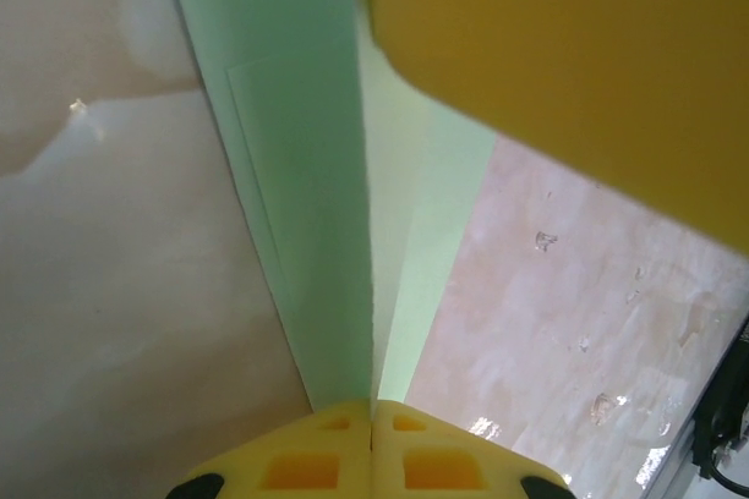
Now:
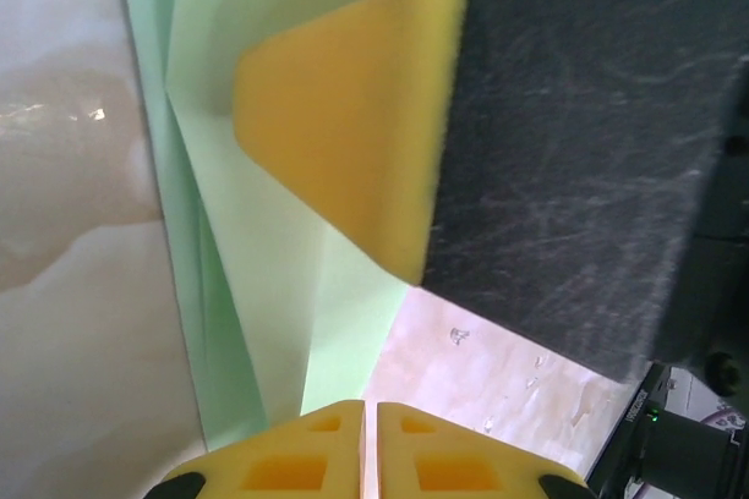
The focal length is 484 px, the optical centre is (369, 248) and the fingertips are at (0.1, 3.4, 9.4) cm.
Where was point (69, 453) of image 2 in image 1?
[109, 367]
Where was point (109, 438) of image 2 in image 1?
[153, 351]
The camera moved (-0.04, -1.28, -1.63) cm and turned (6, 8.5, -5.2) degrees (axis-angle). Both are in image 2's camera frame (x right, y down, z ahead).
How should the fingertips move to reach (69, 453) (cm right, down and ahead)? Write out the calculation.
Match in image 1: (109, 367)
Lens distortion: small
Corrected for the turn = (109, 367) rotated by (-6, -8.5, 5.2) degrees = (-17, 407)
Disparity in x = -17 − 69 = -86 px
Pixels from centre = -17 − 369 = -386 px
Depth = (focal length × move right − pixels from centre × move ahead) / disparity = (484 × (-0.04) − (-386) × (-1.63)) / (-86) = (-19.36 − 629.18) / (-86) = -648.54 / (-86) = 7.5 cm
Right of the camera = (x − centre x) × depth / focal length = (69 − 369) × 7.5 / 484 = -4.6 cm
Down from the camera = (y − centre y) × depth / focal length = (453 − 248) × 7.5 / 484 = 3.2 cm
Offset = (right, down, depth) − fingertips = (-4.6, 3.2, 7.5) − (0.1, 3.4, 9.4) = (-4.7, -0.2, -1.9) cm
Would the fingertips close on that exact spot? maybe
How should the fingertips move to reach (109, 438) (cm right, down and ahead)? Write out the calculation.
Match in image 1: (153, 351)
Lens distortion: small
Corrected for the turn = (153, 351) rotated by (-6, -8.5, 5.2) degrees = (40, 391)
Disparity in x = 40 − 109 = -69 px
Pixels from centre = 40 − 369 = -329 px
Depth = (focal length × move right − pixels from centre × move ahead) / disparity = (484 × (-0.04) − (-329) × (-1.63)) / (-69) = (-19.36 − 536.27) / (-69) = -555.63 / (-69) = 8.1 cm
Right of the camera = (x − centre x) × depth / focal length = (109 − 369) × 8.1 / 484 = -4.4 cm
Down from the camera = (y − centre y) × depth / focal length = (438 − 248) × 8.1 / 484 = 3.2 cm
Offset = (right, down, depth) − fingertips = (-4.4, 3.2, 8.1) − (0.1, 3.4, 9.4) = (-4.5, -0.2, -1.3) cm
Would the fingertips close on that exact spot? maybe
